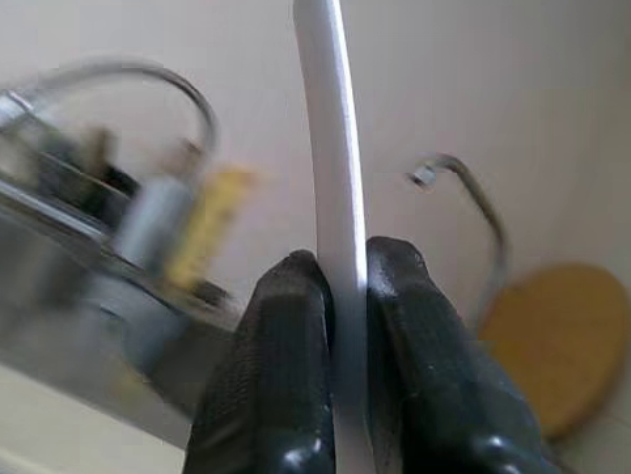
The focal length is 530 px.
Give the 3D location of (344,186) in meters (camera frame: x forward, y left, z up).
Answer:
(0.080, -0.004, 0.008)

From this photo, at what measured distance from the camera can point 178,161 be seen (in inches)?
30.80

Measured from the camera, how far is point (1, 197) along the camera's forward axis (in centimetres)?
70.5

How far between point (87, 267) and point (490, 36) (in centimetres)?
73.4

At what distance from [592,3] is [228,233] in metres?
0.742

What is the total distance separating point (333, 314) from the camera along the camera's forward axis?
0.083 meters

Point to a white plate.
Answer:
(331, 157)

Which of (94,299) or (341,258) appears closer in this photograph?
(341,258)

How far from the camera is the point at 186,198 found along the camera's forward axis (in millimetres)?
757

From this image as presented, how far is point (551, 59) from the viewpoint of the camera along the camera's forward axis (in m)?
0.919

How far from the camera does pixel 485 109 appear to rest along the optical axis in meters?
0.894

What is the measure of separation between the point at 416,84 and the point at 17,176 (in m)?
0.628

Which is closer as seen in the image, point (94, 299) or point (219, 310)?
point (94, 299)

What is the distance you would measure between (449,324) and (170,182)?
28.61 inches

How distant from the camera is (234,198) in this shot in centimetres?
79.8

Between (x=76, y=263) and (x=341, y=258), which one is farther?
(x=76, y=263)

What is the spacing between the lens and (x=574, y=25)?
3.041 ft

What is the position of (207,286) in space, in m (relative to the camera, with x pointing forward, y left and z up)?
(0.788, 0.163, -0.073)
